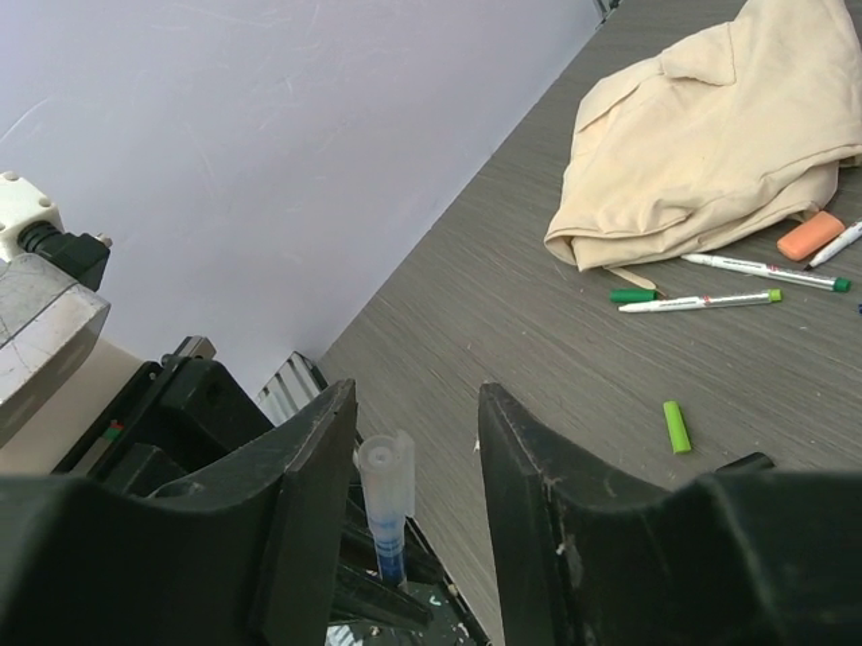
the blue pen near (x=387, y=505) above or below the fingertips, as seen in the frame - below
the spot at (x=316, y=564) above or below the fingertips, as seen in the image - below
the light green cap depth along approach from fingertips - 12.0 cm
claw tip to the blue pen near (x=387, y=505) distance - 3.2 cm
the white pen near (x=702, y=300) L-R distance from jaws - 23.8 cm right
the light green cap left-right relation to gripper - right
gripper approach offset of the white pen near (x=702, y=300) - 22.2 cm
